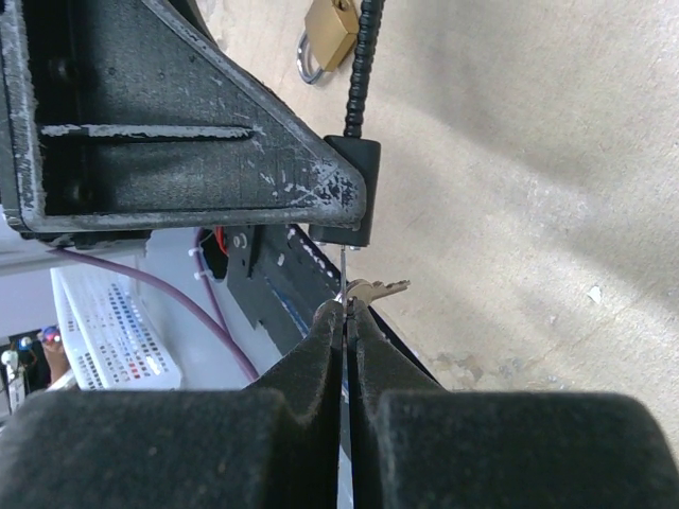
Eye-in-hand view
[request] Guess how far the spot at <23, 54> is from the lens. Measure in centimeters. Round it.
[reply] 11 centimeters
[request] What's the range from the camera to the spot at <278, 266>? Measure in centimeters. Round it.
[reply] 37 centimeters
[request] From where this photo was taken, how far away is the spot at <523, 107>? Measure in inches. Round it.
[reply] 7 inches
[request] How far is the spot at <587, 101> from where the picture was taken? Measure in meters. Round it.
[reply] 0.16 meters
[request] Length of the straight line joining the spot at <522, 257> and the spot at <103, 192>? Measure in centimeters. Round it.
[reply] 15 centimeters
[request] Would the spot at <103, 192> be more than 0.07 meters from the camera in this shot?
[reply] yes
